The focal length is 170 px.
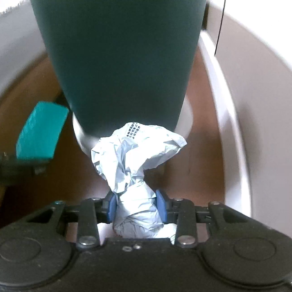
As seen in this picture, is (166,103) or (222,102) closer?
(166,103)

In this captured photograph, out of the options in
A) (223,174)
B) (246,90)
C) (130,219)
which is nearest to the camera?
(130,219)

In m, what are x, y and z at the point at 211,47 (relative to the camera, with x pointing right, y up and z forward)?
(0.353, 0.532, 0.743)

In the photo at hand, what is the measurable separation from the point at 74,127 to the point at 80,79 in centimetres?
16.0

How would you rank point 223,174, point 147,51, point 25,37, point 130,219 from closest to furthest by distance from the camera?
point 130,219, point 147,51, point 25,37, point 223,174

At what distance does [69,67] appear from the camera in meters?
0.19

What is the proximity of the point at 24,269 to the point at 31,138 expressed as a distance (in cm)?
21.1

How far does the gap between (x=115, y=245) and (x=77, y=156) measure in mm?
470

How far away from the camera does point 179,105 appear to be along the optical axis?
0.27 meters

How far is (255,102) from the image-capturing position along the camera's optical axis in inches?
11.89

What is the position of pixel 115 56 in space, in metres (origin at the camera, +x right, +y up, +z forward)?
(-0.035, 0.106, 0.177)

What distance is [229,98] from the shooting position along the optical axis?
0.48m

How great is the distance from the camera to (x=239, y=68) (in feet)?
1.30

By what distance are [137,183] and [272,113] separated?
10.75 inches

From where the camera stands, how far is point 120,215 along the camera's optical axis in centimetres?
11.8

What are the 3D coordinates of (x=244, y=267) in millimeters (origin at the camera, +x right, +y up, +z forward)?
(33, -39, 37)

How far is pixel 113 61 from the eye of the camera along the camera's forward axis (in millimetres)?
183

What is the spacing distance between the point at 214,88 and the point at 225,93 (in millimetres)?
108

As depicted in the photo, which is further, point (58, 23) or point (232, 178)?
point (232, 178)

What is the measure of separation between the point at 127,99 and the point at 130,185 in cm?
14.7

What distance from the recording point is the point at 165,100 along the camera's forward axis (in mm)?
245

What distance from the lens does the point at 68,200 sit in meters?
0.41

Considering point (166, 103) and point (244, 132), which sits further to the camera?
point (244, 132)
